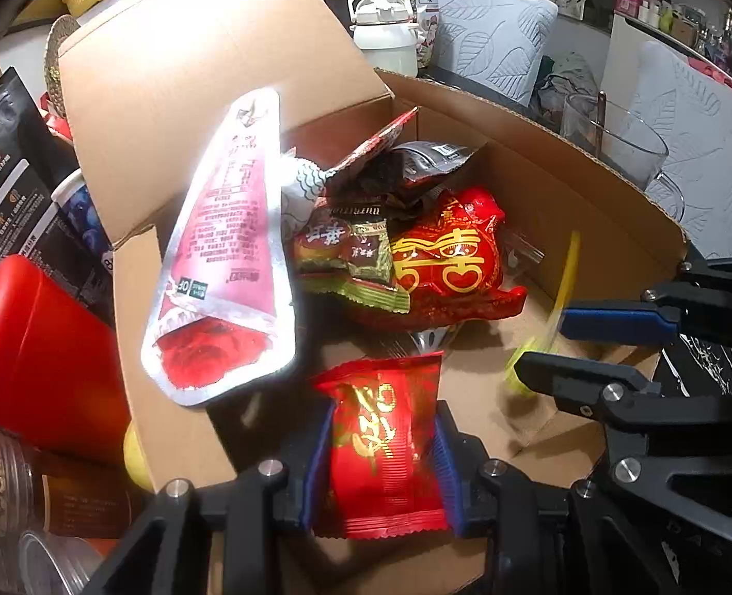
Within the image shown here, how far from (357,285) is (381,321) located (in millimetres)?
30

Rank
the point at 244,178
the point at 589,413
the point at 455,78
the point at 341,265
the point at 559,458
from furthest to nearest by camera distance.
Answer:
the point at 455,78 → the point at 341,265 → the point at 244,178 → the point at 559,458 → the point at 589,413

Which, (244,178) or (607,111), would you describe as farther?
(607,111)

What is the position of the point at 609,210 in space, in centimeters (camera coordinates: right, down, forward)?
(11.3, -4.4, 11.2)

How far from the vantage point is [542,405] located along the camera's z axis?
0.159 m

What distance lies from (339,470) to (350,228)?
0.104 m

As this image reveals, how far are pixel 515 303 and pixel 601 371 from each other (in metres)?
0.077

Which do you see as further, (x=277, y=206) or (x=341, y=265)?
(x=341, y=265)

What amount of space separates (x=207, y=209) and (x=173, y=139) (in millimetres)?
104

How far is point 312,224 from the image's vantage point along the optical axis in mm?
148

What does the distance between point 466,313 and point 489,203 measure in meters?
0.068

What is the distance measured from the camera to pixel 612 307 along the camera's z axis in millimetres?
98

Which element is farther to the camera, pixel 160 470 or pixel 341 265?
pixel 341 265

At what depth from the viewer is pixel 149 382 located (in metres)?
0.102

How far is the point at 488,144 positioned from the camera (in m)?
0.162

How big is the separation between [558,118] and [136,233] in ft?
6.566

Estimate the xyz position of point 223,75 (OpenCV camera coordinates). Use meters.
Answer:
(-0.103, -0.162, 0.170)

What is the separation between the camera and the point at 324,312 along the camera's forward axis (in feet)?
0.669

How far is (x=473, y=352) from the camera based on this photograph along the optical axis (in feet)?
0.604

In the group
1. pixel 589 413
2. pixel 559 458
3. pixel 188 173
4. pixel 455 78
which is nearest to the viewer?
pixel 589 413

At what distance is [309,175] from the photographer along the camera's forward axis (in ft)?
0.430

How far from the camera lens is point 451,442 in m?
0.086

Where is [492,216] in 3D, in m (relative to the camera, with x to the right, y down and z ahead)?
(0.068, -0.045, 0.160)
